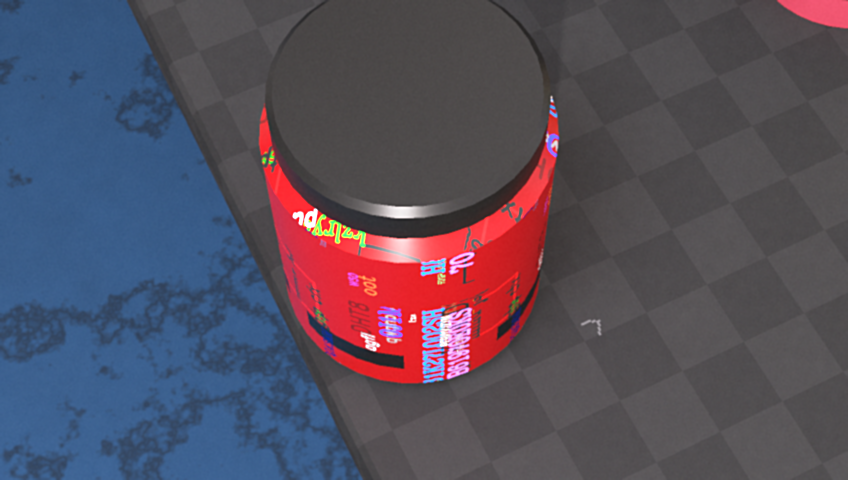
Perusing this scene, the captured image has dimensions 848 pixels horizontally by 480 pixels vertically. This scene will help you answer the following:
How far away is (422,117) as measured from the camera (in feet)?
1.26

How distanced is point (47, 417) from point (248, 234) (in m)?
0.79

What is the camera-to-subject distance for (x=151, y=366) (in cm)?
125.8

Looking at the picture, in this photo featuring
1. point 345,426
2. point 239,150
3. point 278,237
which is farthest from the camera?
point 239,150

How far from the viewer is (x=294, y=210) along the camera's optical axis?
1.295ft

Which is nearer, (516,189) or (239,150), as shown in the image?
(516,189)

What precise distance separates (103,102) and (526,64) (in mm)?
1040

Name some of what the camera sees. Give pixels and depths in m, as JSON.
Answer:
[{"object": "jar", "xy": [410, 180], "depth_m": 0.377}]

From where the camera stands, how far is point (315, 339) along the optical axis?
1.519ft

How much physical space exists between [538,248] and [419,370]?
0.175ft

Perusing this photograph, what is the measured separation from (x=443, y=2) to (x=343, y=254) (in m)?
0.07

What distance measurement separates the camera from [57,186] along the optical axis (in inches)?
52.72

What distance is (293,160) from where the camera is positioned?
380 millimetres

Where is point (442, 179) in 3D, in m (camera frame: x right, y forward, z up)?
(0.005, 0.377, 0.015)

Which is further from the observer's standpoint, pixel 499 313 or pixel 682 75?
pixel 682 75

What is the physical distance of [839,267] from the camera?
1.587 feet

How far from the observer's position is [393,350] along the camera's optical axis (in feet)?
1.44

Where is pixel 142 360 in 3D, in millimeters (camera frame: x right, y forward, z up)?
(-234, 1261, -100)
